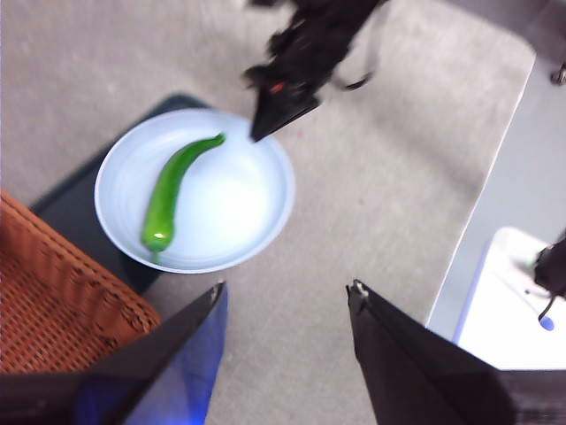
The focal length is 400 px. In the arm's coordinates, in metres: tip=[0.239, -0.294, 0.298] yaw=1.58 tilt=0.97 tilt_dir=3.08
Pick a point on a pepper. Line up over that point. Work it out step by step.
Pepper: pixel (157, 232)
Where the gripper would land: (260, 422)
Offset right in the picture ≈ -0.112 m
Offset up in the picture ≈ 0.166 m
Picture right, in the arm's axes = (cos(yaw), sin(yaw)) = (cos(1.58), sin(1.58)) = (-0.009, 1.000)
Picture up, in the arm's axes = (-sin(yaw), cos(yaw)) = (-1.000, -0.009)
Move = offset right × picture right + offset up × picture up = -0.112 × (-0.009, 1.000) + 0.166 × (-1.000, -0.009) = (-0.165, -0.113) m
Target = tip + move = (0.239, -0.294) + (-0.165, -0.113) = (0.074, -0.407) m
Length of the move = √((-0.165)² + (-0.113)²) = 0.200 m
Lined up before moving (within 0.02 m)? 0.200 ≥ 0.02, so no
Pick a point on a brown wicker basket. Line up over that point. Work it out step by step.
Brown wicker basket: pixel (67, 313)
Where the gripper would land: (260, 422)
Offset right in the picture ≈ -0.187 m
Offset up in the picture ≈ 0.090 m
Picture right, in the arm's axes = (cos(yaw), sin(yaw)) = (cos(1.58), sin(1.58)) = (-0.009, 1.000)
Picture up, in the arm's axes = (-sin(yaw), cos(yaw)) = (-1.000, -0.009)
Move = offset right × picture right + offset up × picture up = -0.187 × (-0.009, 1.000) + 0.090 × (-1.000, -0.009) = (-0.088, -0.188) m
Target = tip + move = (0.239, -0.294) + (-0.088, -0.188) = (0.151, -0.482) m
Length of the move = √((-0.088)² + (-0.188)²) = 0.208 m
Lined up before moving (within 0.02 m)? 0.208 ≥ 0.02, so no
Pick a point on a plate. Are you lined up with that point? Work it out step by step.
Plate: pixel (236, 192)
Where the gripper would land: (260, 422)
Offset right in the picture ≈ -0.039 m
Offset up in the picture ≈ 0.243 m
Picture right, in the arm's axes = (cos(yaw), sin(yaw)) = (cos(1.58), sin(1.58)) = (-0.009, 1.000)
Picture up, in the arm's axes = (-sin(yaw), cos(yaw)) = (-1.000, -0.009)
Move = offset right × picture right + offset up × picture up = -0.039 × (-0.009, 1.000) + 0.243 × (-1.000, -0.009) = (-0.243, -0.041) m
Target = tip + move = (0.239, -0.294) + (-0.243, -0.041) = (-0.004, -0.335) m
Length of the move = √((-0.243)² + (-0.041)²) = 0.246 m
Lined up (within 0.02 m)? 0.246 ≥ 0.02, so no
